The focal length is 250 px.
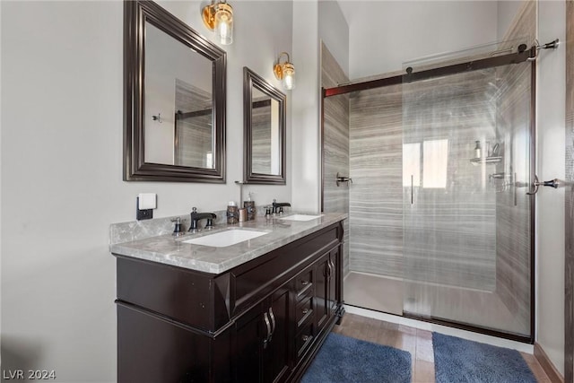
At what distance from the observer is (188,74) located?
4.54ft

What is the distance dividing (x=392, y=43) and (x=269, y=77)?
1.89 meters

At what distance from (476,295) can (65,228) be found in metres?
2.72

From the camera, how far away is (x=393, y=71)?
3.03 metres

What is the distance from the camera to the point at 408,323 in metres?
2.05

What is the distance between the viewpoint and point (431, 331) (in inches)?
77.4

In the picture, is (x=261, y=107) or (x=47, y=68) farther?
(x=261, y=107)

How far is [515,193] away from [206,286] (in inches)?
89.0

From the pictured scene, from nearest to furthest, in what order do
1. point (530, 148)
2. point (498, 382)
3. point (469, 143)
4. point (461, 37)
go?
point (498, 382) < point (530, 148) < point (469, 143) < point (461, 37)

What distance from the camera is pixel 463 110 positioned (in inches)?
84.6

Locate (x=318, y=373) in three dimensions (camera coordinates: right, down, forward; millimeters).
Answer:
(191, 1091, 1504)

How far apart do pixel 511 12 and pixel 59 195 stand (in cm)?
337

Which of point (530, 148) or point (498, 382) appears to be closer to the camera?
point (498, 382)

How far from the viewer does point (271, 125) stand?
2137 millimetres

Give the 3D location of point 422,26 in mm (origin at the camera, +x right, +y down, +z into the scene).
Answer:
(1560, -1894, 2881)

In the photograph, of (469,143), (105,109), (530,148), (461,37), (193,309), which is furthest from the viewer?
(461,37)

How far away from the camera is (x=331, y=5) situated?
8.84 feet

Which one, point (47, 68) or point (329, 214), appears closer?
point (47, 68)

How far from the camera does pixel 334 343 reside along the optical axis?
5.90 feet

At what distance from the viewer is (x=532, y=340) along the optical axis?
1.69 m

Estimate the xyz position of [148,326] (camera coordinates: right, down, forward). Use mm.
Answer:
(-526, 511, 953)

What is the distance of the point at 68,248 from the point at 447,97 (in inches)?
107

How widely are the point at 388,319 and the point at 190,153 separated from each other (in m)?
2.04
